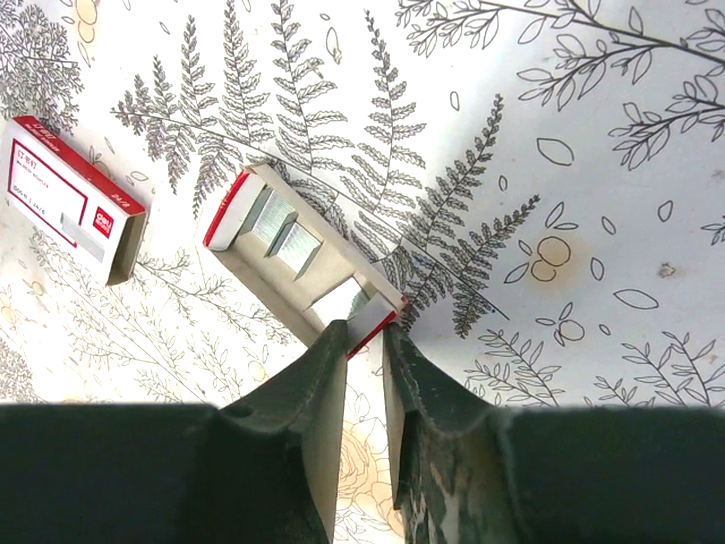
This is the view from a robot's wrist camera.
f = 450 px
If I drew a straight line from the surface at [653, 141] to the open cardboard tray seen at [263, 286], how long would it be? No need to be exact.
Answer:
13 cm
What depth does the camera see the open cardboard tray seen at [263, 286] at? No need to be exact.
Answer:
17 cm
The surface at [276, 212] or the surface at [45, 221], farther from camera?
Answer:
the surface at [45, 221]
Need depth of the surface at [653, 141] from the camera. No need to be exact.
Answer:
10 cm
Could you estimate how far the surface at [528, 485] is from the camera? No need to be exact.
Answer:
3 cm
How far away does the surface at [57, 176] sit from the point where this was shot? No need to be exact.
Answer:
18 cm
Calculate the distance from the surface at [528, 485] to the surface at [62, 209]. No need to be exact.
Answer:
21 cm
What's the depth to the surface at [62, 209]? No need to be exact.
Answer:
18 cm
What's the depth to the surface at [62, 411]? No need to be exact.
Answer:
3 cm
